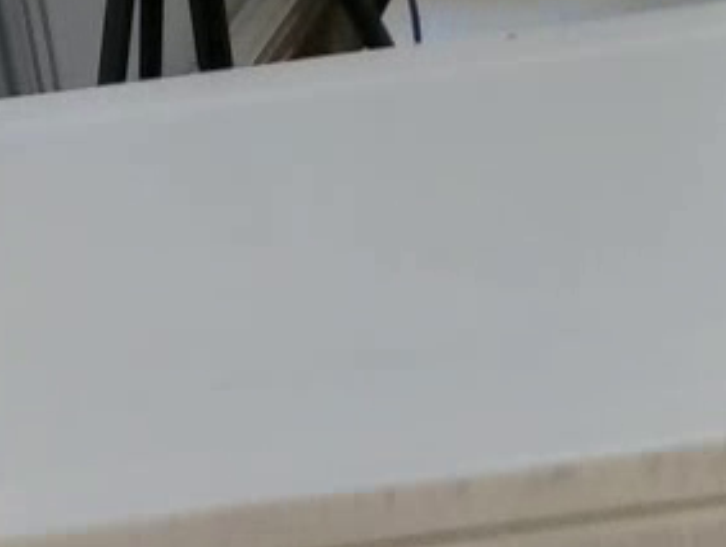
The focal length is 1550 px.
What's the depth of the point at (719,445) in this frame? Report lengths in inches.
14.0 inches

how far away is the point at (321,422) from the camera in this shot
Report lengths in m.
0.377 meters

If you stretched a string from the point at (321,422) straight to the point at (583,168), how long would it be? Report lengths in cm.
16.0 centimeters

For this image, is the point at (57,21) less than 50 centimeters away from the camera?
no

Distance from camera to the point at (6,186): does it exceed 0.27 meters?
yes

